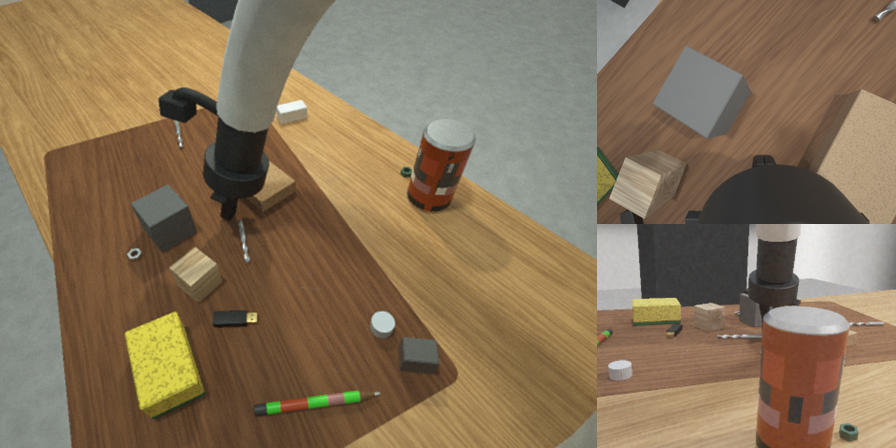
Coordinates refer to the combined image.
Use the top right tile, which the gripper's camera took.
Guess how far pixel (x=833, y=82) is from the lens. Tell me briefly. Close to 153 mm.
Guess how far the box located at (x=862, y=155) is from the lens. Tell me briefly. Close to 123 mm.
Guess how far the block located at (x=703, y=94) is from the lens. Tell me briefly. Close to 113 mm.
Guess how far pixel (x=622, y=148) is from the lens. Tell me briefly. Close to 183 mm.
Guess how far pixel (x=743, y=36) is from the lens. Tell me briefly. Close to 173 mm.
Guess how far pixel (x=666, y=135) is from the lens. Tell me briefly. Close to 176 mm.
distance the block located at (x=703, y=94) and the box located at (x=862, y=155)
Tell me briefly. Somewhere around 144 mm.
